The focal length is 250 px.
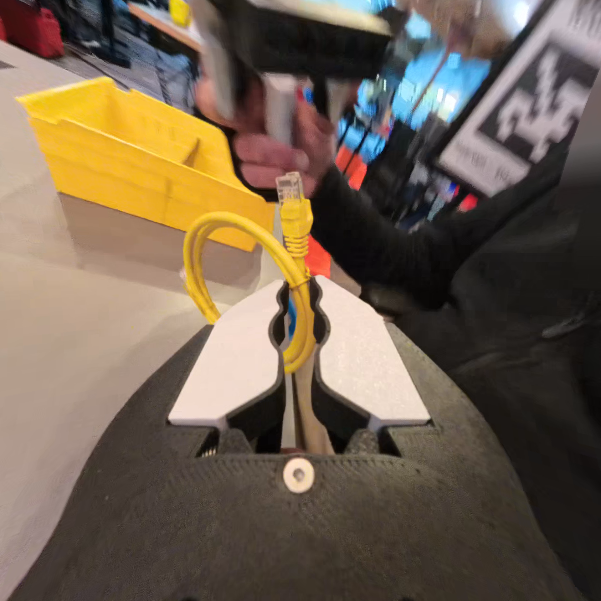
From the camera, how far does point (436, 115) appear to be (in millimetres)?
1744

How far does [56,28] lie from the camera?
223.1cm

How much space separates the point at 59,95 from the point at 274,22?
14.02 inches

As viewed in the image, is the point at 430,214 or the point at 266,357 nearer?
the point at 266,357

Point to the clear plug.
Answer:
(289,188)

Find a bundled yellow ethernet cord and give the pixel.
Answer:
[304,317]

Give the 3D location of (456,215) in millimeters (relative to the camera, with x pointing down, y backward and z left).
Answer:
(-129, -383, -237)

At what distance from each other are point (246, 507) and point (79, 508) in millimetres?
33

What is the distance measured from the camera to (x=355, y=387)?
7.0cm

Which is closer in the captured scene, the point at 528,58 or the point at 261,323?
the point at 261,323

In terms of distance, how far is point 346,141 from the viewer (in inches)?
157.25

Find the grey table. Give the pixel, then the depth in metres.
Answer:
[65,357], 0.214 metres

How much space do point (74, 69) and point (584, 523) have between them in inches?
153.26

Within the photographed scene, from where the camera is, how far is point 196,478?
0.159ft

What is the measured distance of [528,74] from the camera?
1.485 feet

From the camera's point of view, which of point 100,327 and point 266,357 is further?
point 100,327

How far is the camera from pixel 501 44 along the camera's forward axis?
398.0 cm

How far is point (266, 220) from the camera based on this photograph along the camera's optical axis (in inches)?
14.83

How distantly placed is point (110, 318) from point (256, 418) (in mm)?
257

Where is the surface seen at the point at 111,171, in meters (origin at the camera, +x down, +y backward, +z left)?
(-0.161, -0.314, 0.235)
